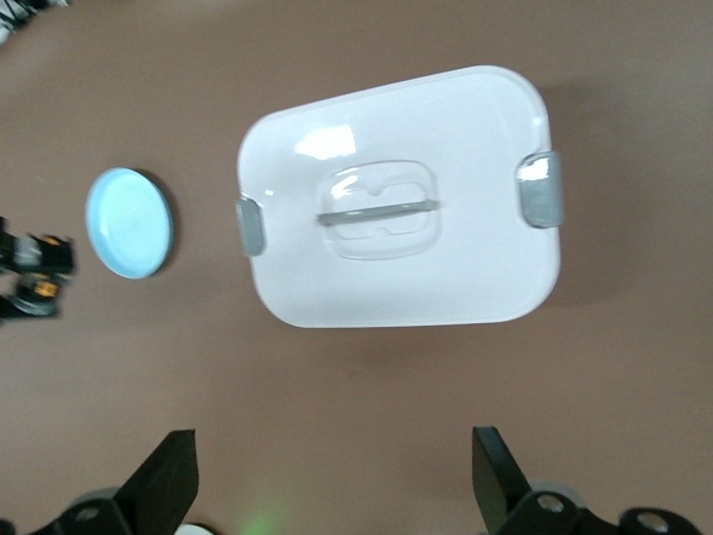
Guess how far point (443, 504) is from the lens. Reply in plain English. From the lens, point (443, 504) is about 67 cm away.
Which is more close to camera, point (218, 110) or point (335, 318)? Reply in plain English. Of point (335, 318) and point (218, 110), the one nearer the lens is point (335, 318).
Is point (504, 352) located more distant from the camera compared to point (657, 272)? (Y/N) Y
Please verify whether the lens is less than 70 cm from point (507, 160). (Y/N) Y
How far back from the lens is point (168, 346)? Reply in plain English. The distance between the lens and point (168, 346) is 84 cm.
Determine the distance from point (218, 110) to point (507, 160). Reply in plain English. As the crow flies, point (218, 110) to point (507, 160) is 48 cm.
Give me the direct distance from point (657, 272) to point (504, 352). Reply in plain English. distance from point (657, 272) to point (504, 352) is roughly 20 cm
